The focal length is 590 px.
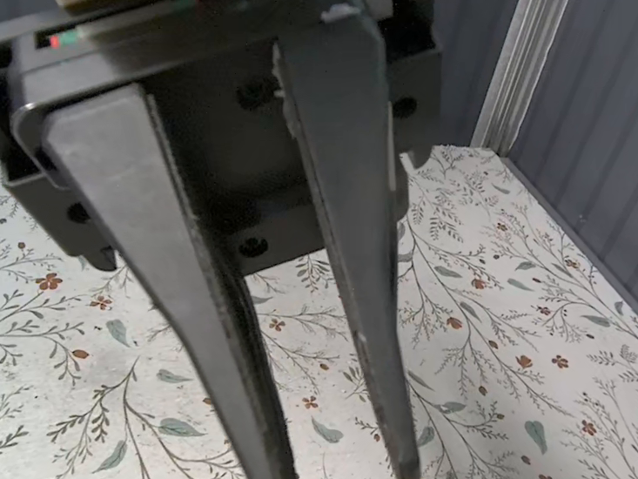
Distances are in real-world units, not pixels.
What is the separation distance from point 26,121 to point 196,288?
1.82 inches

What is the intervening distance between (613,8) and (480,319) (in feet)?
1.387

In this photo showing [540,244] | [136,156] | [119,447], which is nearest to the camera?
[136,156]

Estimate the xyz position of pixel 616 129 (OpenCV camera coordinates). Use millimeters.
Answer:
(372, -128, 708)

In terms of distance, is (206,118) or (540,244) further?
(540,244)

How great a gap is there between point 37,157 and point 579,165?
76.5 centimetres

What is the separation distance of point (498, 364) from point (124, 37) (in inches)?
18.14

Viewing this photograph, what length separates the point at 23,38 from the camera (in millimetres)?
135

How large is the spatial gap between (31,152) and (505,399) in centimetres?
44.3

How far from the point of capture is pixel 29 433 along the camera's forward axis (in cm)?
39.8

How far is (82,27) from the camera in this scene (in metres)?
0.134

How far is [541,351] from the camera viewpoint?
54.1 cm

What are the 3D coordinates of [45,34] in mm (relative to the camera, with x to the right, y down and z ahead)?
(-55, -38, 135)

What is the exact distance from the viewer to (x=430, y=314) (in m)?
0.555

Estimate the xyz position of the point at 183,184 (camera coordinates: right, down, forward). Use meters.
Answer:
(-0.024, -0.009, 0.115)

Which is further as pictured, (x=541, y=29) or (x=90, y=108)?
(x=541, y=29)

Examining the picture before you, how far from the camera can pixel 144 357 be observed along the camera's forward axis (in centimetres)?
46.2

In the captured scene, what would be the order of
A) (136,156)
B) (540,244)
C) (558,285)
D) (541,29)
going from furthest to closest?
(541,29) > (540,244) > (558,285) > (136,156)

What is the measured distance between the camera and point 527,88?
2.817 ft

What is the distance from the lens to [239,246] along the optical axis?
0.525 feet

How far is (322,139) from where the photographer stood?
0.115 m

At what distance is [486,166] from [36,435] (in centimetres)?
64.1

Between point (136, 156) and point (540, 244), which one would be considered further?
point (540, 244)
